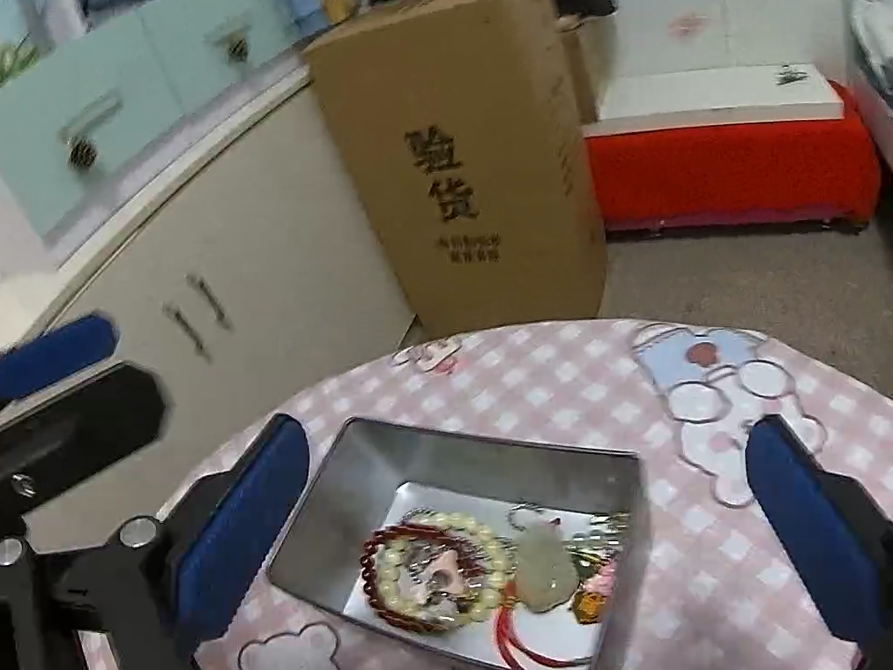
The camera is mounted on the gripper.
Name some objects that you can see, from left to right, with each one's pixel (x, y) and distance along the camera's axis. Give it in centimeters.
white cabinet: [264, 277]; 91.3 cm
beaded bracelet: [482, 556]; 23.7 cm
brown cardboard box: [588, 42]; 135.6 cm
red storage bench: [826, 170]; 122.4 cm

